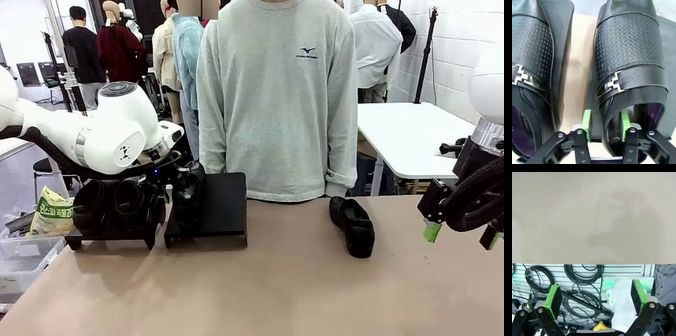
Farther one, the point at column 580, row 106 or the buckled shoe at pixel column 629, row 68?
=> The point at column 580, row 106
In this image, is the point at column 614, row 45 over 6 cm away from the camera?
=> Yes
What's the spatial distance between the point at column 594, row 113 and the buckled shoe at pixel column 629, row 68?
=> 12 cm
